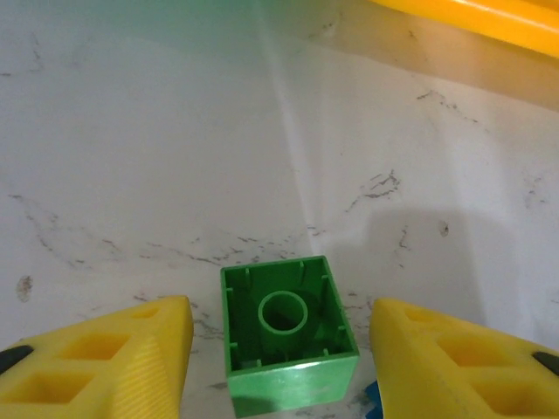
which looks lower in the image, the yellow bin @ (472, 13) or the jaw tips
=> In the image, the jaw tips appear lower than the yellow bin @ (472, 13).
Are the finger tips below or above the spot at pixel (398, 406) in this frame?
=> The finger tips appear above the spot at pixel (398, 406) in the frame.
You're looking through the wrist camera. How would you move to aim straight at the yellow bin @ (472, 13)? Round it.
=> 5 cm right and 7 cm up, then it's aligned.
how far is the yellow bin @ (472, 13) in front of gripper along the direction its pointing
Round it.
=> I'd say 4 cm.
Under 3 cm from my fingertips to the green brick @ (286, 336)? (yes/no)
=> yes
